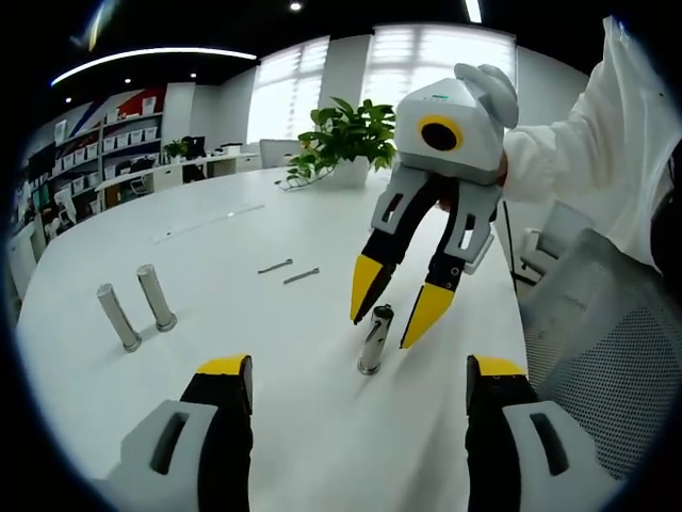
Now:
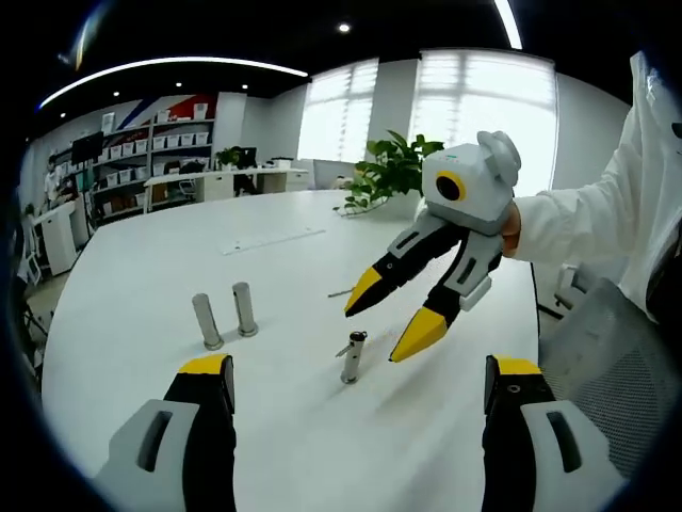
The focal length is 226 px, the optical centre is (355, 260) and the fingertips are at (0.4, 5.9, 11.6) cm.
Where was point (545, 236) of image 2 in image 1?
[530, 174]
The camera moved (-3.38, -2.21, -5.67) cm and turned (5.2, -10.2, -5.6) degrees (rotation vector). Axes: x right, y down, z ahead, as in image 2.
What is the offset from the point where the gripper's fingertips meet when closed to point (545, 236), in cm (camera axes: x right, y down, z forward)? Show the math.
Same point in image 1: (530, 174)
Lens distortion: too large to triangulate
Depth ≈ 17.4 cm
Right of the camera ≈ 19.9 cm
Down from the camera ≈ -2.6 cm
Offset = (right, down, depth) − fingertips = (19.9, -2.6, 17.4) − (0.4, 5.9, 11.6) = (19.5, -8.5, 5.8) cm
Between the fingers? no
